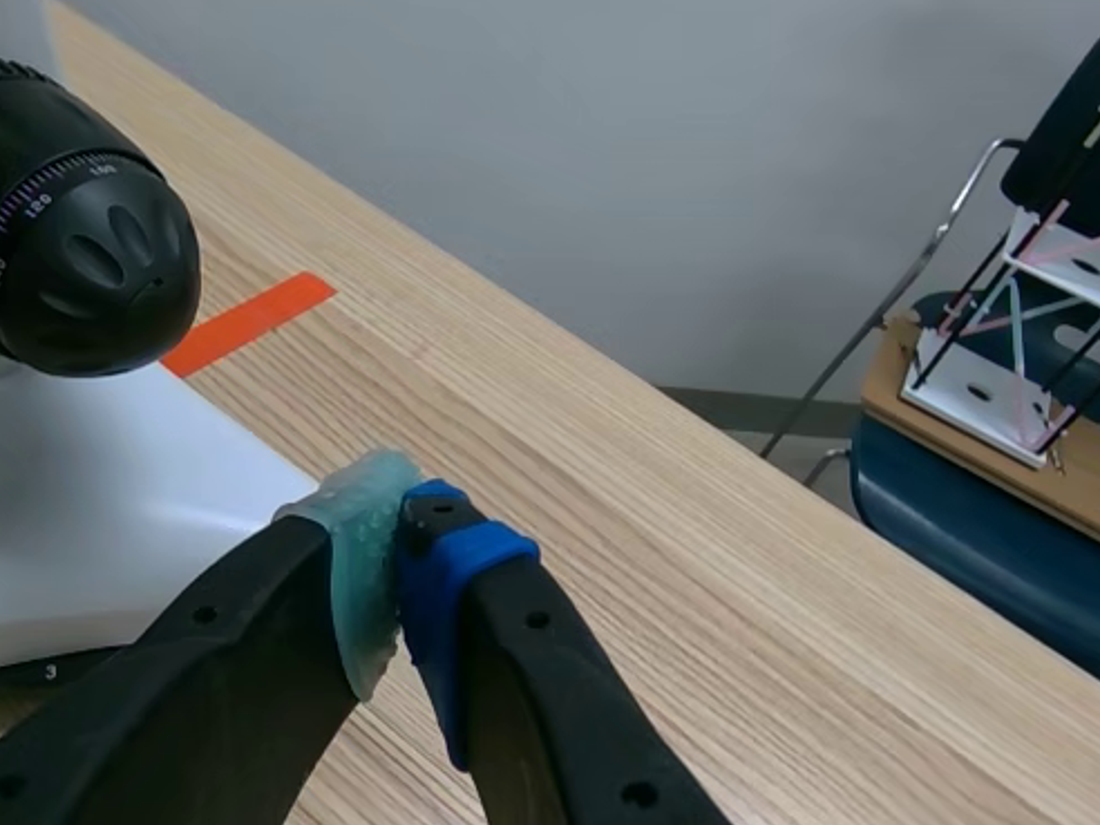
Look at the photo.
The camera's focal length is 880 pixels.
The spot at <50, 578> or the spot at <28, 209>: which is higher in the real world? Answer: The spot at <28, 209>
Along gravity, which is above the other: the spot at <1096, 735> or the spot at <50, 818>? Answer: The spot at <50, 818>
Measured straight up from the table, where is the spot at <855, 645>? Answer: 0.000m
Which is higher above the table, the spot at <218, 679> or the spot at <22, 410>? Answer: The spot at <218, 679>
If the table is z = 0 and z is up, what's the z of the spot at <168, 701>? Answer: 0.175m
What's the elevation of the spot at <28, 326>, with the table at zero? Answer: 0.125m
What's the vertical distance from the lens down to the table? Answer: 0.248m
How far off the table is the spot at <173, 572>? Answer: 0.043m
